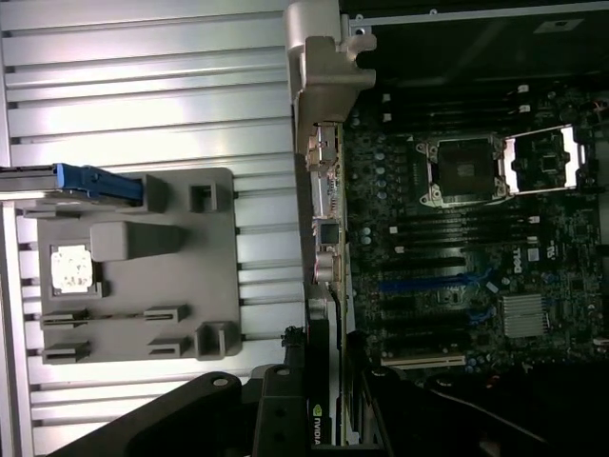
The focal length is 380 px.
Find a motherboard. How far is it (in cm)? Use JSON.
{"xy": [477, 271], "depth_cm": 39.7}
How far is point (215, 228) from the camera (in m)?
0.413
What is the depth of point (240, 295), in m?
0.418
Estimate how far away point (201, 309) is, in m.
0.413
